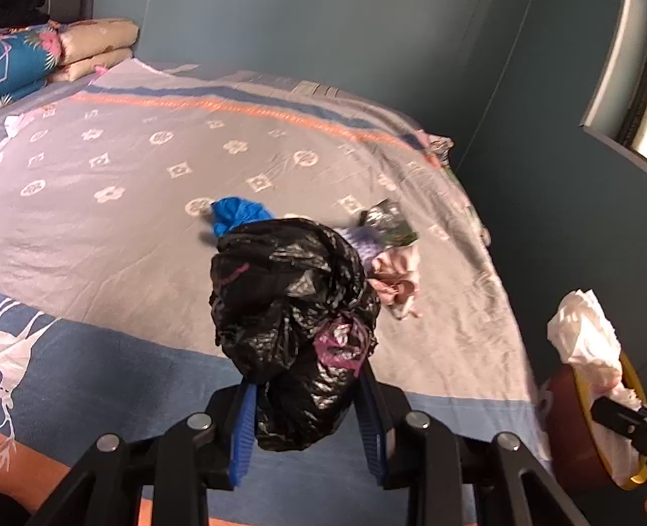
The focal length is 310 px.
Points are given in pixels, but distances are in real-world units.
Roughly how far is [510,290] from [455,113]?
3.483 feet

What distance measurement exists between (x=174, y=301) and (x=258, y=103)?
0.641 metres

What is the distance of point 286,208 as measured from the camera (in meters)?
0.442

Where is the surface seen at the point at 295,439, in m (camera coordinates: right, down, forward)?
(-0.009, 0.060, 0.093)

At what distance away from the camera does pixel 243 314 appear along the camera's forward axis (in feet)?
0.302

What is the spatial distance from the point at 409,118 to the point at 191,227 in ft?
4.796

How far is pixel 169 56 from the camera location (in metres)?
1.396

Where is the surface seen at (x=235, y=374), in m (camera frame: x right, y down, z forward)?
(-0.072, 0.090, 0.232)

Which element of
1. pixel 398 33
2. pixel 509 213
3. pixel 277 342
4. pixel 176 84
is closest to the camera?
pixel 277 342

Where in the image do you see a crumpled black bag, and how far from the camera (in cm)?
(294, 326), 9.2 cm

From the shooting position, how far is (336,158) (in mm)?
576

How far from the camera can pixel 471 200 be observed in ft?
4.650

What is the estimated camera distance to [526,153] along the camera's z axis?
100.0 cm

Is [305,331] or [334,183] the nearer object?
[305,331]

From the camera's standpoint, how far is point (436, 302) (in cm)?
37.9

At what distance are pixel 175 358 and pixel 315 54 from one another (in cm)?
166.8

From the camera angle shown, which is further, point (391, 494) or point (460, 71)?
point (460, 71)

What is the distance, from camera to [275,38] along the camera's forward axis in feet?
4.391
